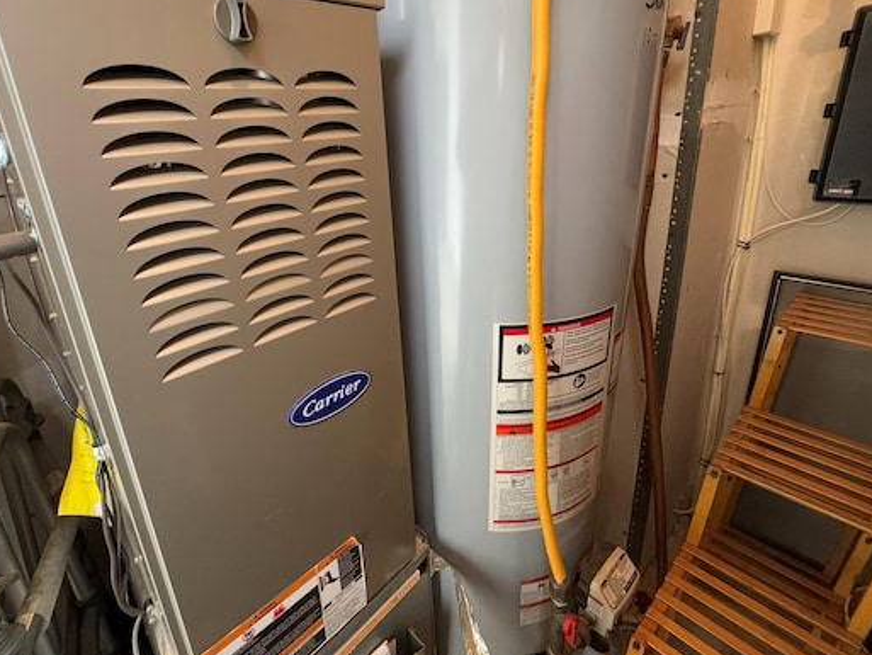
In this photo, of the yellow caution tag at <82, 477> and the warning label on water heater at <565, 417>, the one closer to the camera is the yellow caution tag.
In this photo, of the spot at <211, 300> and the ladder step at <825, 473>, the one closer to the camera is the spot at <211, 300>.
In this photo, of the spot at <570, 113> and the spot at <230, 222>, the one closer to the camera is the spot at <230, 222>.
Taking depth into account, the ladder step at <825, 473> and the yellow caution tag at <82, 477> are 1.290 meters apart.
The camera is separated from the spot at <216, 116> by 0.532 meters.
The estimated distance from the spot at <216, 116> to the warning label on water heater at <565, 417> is 0.638 meters.
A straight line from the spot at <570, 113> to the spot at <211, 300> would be 0.481 meters long.
